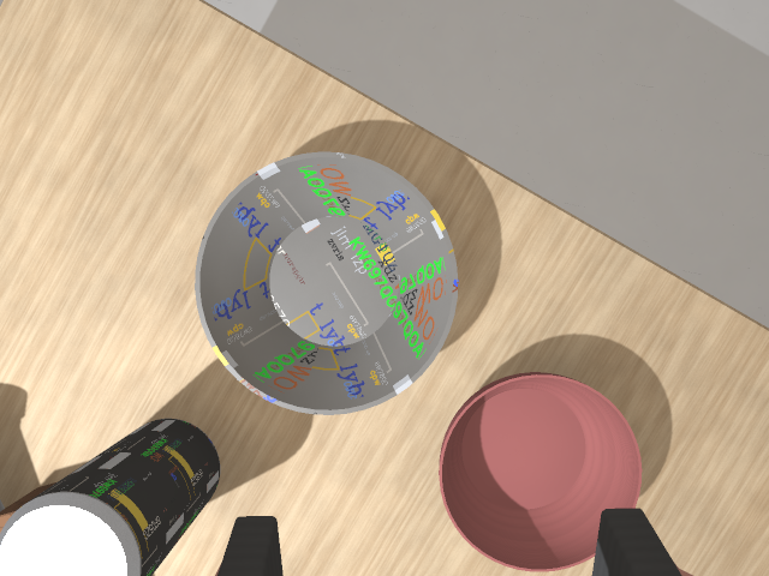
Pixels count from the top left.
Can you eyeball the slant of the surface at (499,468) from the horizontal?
Approx. 0 deg
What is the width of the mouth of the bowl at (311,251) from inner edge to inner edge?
Approx. 5.6 inches
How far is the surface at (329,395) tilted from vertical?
Approx. 34 deg
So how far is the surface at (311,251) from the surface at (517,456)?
Approx. 7.3 inches
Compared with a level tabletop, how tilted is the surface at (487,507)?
Approx. 53 deg
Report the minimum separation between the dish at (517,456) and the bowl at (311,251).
Approx. 1.2 inches
